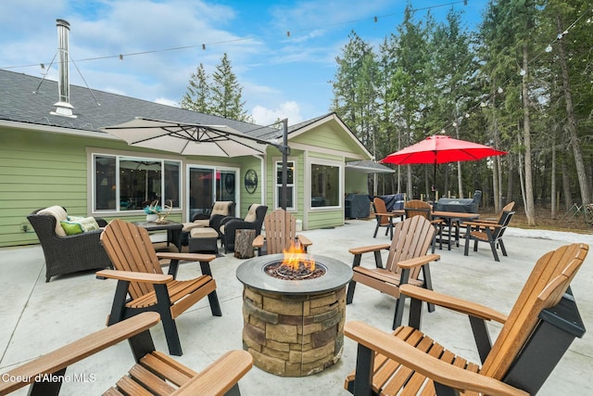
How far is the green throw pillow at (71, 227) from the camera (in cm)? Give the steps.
Endpoints: (62, 228), (82, 228)
True size ~ 30.3 cm
Apparent size = 82 - 62 = 20 px
Focal length ~ 250 px
Depth = focal length * true size / apparent size = 250 * 30.3 / 20 = 378.8 cm
